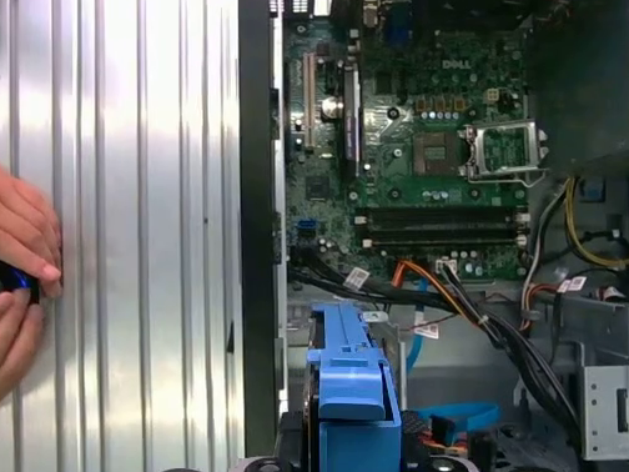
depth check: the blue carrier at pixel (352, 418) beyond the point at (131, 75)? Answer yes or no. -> no
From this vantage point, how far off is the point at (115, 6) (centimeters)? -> about 47.2 cm
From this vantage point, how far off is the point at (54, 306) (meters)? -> about 0.461 m
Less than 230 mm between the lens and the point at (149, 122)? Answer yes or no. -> no
